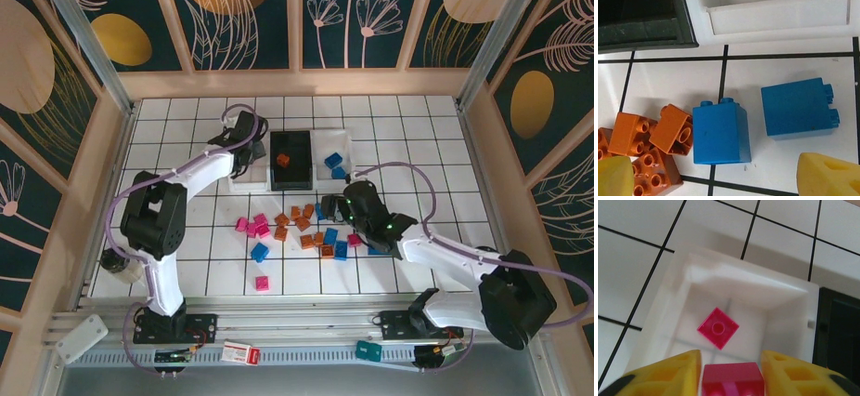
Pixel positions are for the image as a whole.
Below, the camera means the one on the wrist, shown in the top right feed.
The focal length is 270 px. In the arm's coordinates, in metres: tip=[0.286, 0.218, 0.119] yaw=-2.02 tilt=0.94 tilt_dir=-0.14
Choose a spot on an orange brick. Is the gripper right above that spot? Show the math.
Orange brick: at (670, 129)
Going straight down, the gripper lands at: (773, 178)
Error right in the picture ≈ -0.063 m
Error up in the picture ≈ 0.033 m
Picture right, in the arm's axes = (cos(yaw), sin(yaw)) = (cos(-2.02), sin(-2.02)) = (-0.434, -0.901)
Picture up, in the arm's axes = (-sin(yaw), cos(yaw)) = (0.901, -0.434)
Move = error right × picture right + error up × picture up = -0.063 × (-0.434, -0.901) + 0.033 × (0.901, -0.434) = (0.057, 0.042) m
Target = tip + move = (0.286, 0.218) + (0.057, 0.042) = (0.343, 0.260) m
Distance to move = √(0.057² + 0.042²) = 0.071 m
Lined up (within 0.02 m)? 0.071 ≥ 0.02, so no
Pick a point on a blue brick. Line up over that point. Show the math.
Blue brick: at (721, 132)
Going straight down, the gripper lands at: (773, 178)
Error right in the picture ≈ -0.025 m
Error up in the picture ≈ 0.028 m
Picture right, in the arm's axes = (cos(yaw), sin(yaw)) = (cos(-2.02), sin(-2.02)) = (-0.434, -0.901)
Picture up, in the arm's axes = (-sin(yaw), cos(yaw)) = (0.901, -0.434)
Move = error right × picture right + error up × picture up = -0.025 × (-0.434, -0.901) + 0.028 × (0.901, -0.434) = (0.036, 0.010) m
Target = tip + move = (0.286, 0.218) + (0.036, 0.010) = (0.322, 0.228) m
Distance to move = √(0.036² + 0.010²) = 0.037 m
Lined up already (within 0.02 m)? 0.037 ≥ 0.02, so no
